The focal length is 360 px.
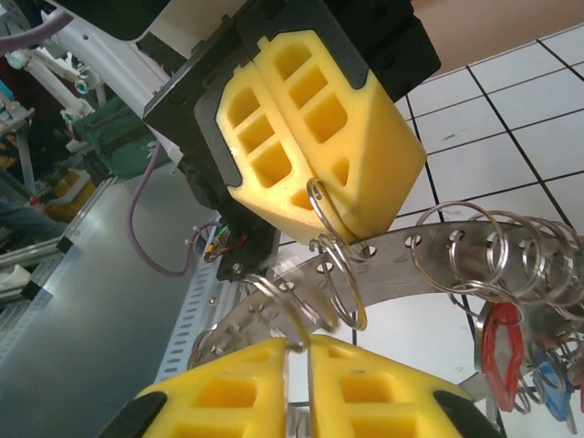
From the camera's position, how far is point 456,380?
0.270 meters

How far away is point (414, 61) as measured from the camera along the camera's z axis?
5.44 inches

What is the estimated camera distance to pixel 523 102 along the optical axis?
0.458m

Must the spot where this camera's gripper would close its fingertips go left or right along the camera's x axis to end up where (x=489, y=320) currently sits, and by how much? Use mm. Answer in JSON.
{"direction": "right", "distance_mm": 51}

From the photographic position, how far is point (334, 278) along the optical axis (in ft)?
0.296

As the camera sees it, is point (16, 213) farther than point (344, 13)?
Yes

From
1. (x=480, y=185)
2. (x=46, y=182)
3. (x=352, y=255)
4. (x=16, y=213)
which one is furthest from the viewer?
(x=46, y=182)

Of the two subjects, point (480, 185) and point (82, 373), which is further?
point (82, 373)

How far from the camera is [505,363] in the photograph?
102 millimetres

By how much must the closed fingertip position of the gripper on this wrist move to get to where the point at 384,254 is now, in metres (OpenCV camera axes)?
(0.021, -0.027, -0.005)

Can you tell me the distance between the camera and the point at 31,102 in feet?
9.971

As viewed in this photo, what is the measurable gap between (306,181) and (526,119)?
1.500 feet

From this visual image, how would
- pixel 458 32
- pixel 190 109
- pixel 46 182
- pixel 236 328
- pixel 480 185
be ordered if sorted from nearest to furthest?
pixel 236 328 < pixel 190 109 < pixel 480 185 < pixel 458 32 < pixel 46 182

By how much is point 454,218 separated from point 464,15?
0.401 m

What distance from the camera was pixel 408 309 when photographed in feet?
1.075

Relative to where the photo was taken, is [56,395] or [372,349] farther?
[56,395]

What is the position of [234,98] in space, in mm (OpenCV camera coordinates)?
(-18, -38, 109)

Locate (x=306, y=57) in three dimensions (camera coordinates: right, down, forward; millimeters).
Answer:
(4, -47, 102)

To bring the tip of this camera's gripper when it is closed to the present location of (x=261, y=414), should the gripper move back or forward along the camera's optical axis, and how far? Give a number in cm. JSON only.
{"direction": "back", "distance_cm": 3.5}

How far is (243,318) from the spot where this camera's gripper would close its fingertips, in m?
0.023

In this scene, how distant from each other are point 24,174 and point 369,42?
3703mm

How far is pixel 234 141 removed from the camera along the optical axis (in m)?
0.106

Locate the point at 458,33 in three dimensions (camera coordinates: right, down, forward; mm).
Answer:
(276, -314, 591)

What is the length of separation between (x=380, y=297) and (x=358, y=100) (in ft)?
0.163

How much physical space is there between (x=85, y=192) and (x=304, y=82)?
369.9 centimetres

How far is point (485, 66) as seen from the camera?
556mm
